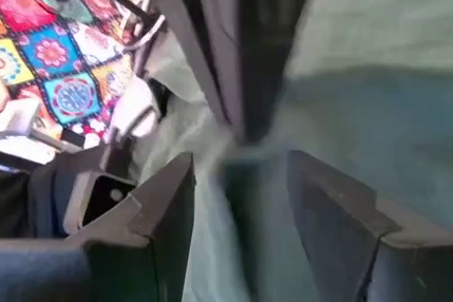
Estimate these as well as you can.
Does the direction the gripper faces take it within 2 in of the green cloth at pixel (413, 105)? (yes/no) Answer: No
